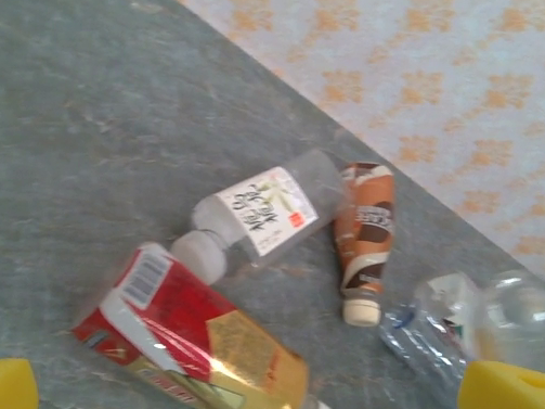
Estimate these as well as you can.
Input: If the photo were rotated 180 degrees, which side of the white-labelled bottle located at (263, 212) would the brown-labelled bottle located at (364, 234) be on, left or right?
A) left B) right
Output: A)
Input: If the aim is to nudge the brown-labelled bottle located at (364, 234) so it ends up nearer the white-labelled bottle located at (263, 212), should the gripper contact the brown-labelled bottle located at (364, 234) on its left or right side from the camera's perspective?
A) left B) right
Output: B)
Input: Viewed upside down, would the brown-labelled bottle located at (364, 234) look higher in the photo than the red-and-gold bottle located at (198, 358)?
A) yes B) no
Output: B)
